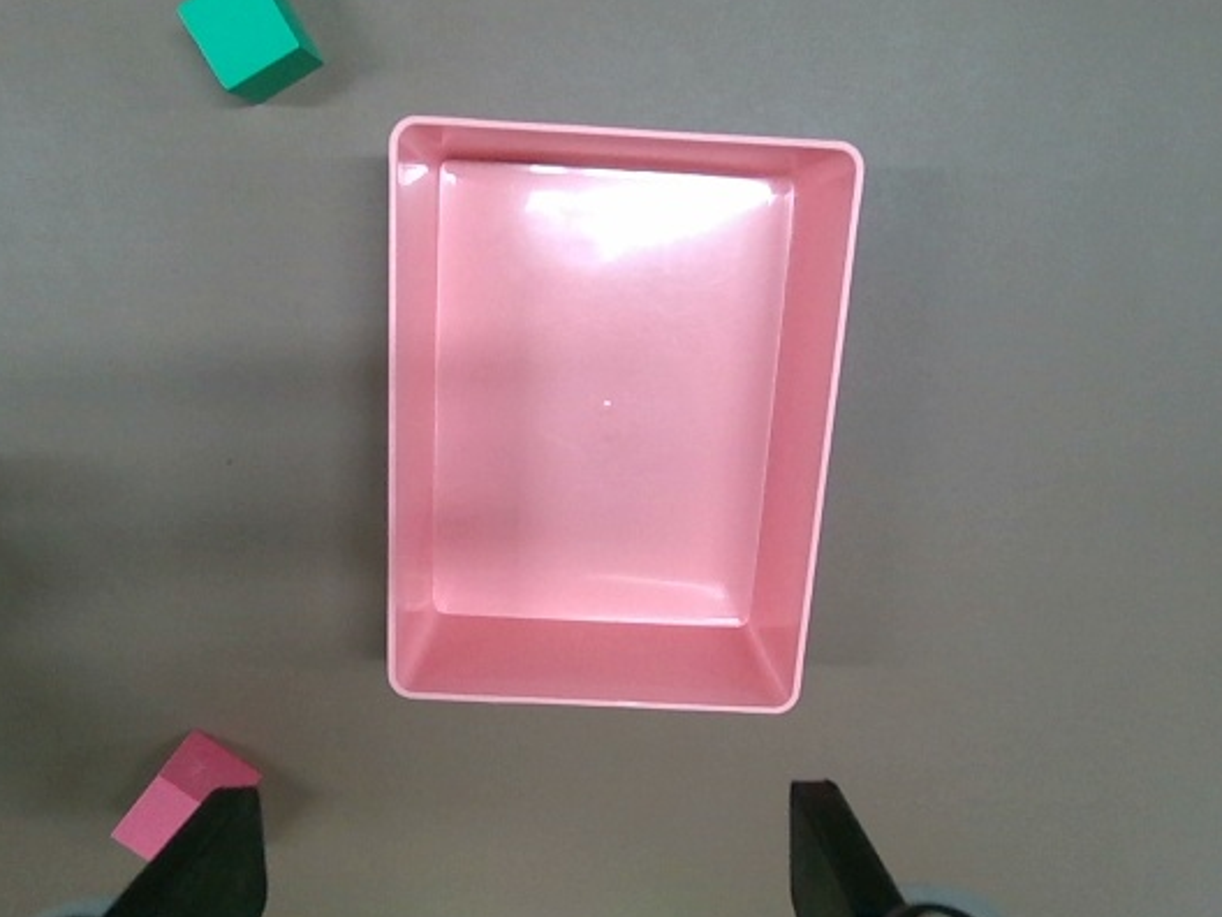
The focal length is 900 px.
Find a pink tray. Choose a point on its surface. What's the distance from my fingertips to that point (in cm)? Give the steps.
Where the fingertips would meet: pixel (527, 795), depth ≈ 16.4 cm
Pink tray: pixel (422, 422), depth ≈ 55.0 cm
Forward = object depth - fingertip depth = 55.0 - 16.4 = 38.6 cm
Right of the fingertips ≈ -9.0 cm
Down from the fingertips ≈ -8.8 cm
Distance = sqrt(forward^2 + right^2 + down^2) = sqrt(38.6^2 + (-9.0)^2 + (-8.8)^2) = 40.6 cm
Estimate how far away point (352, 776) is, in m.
0.648
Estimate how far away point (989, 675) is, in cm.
63.2
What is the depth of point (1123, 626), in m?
0.623
